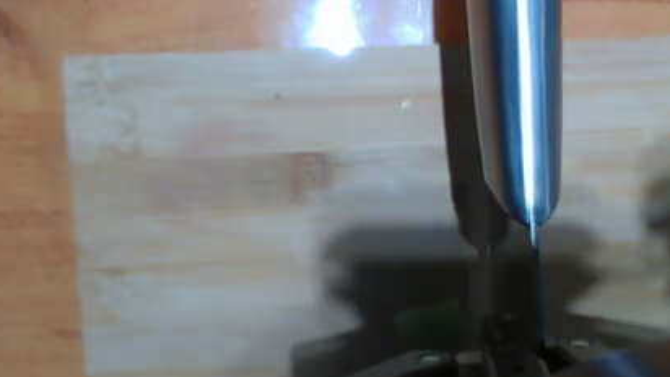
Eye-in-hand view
The depth at the point at (161, 351) is 268 mm.
The z-distance from the camera to the point at (530, 177) is 177 mm.
In camera coordinates, the point at (230, 338) has a depth of 267 mm.
The depth of the point at (130, 374) is 270 mm.
